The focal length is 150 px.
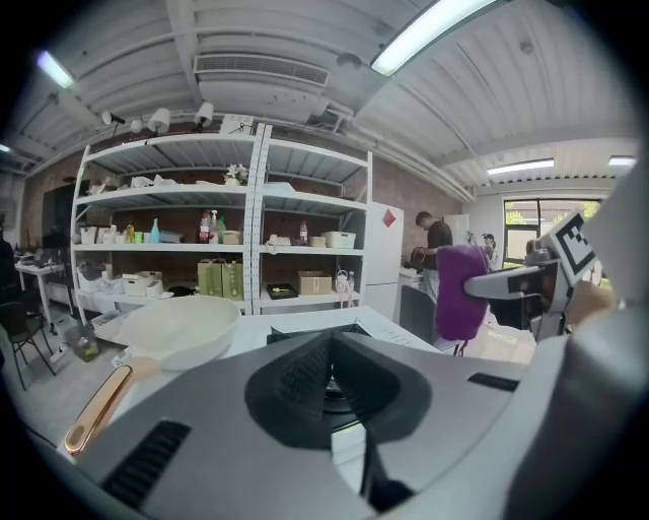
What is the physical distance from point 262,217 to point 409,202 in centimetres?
242.8

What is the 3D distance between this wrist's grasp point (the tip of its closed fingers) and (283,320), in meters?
0.47

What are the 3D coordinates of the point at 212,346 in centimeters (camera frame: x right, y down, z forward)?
(-22.4, 17.0, 23.4)

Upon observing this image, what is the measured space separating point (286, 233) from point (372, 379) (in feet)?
5.88

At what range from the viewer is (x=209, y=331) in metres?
0.38

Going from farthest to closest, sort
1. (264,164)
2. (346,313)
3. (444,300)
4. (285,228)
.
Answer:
(285,228) > (264,164) > (346,313) > (444,300)

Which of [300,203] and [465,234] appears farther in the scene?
[465,234]

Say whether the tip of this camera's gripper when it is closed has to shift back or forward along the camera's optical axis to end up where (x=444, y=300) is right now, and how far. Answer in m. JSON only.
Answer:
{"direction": "forward", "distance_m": 0.075}

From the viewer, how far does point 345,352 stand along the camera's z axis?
3.66 inches

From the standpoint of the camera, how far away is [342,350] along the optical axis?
0.10 m

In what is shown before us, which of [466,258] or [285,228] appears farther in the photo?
[285,228]

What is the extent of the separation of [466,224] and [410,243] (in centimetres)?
158.7

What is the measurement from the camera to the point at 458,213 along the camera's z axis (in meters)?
3.25

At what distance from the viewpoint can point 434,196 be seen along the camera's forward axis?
2.76 metres

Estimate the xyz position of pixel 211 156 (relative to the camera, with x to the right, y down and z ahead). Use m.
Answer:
(-1.107, -0.981, 1.095)

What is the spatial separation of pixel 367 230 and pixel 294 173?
1068mm

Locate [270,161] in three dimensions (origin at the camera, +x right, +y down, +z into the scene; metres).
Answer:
(-0.567, -0.969, 1.322)

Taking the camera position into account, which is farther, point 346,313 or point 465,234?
point 465,234

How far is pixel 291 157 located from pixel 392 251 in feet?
4.63

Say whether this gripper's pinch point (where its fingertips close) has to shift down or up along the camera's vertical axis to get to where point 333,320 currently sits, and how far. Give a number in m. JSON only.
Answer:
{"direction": "down", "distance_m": 0.173}

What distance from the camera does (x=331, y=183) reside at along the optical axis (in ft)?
5.98

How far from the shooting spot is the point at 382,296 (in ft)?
5.37

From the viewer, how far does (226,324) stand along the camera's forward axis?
397 mm

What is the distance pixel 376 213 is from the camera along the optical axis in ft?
4.85

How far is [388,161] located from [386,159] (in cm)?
9.7

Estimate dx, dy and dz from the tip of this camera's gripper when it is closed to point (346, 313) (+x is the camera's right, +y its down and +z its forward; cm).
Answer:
(7.1, 17.1, 50.7)

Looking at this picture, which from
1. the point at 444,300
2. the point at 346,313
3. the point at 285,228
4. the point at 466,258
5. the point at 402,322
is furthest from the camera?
the point at 285,228
